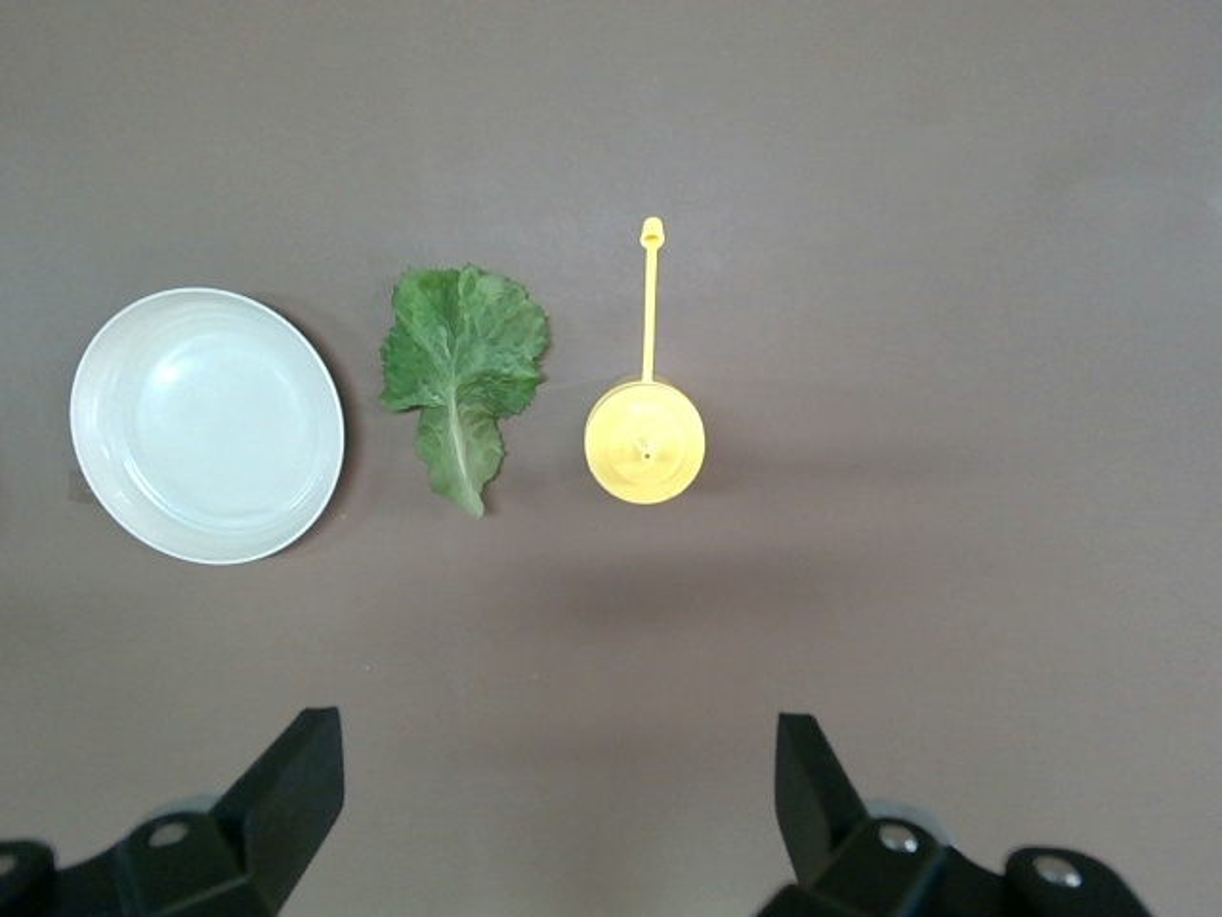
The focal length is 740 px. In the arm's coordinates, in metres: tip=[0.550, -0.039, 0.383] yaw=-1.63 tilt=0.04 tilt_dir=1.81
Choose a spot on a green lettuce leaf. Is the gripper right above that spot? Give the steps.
Green lettuce leaf: pixel (464, 344)
Spot straight below the gripper: (614, 476)
Error right in the image ≈ -0.102 m
Error up in the image ≈ 0.096 m
Image right, in the arm's axes = (cos(yaw), sin(yaw)) = (cos(-1.63), sin(-1.63)) = (-0.059, -0.998)
Image up, in the arm's axes = (-sin(yaw), cos(yaw)) = (0.998, -0.059)
Move = error right × image right + error up × image up = -0.102 × (-0.059, -0.998) + 0.096 × (0.998, -0.059) = (0.102, 0.096) m
Target = tip + move = (0.550, -0.039) + (0.102, 0.096) = (0.652, 0.057) m
Length of the move = √(0.102² + 0.096²) = 0.140 m
Lined up (within 0.02 m)? 0.140 ≥ 0.02, so no
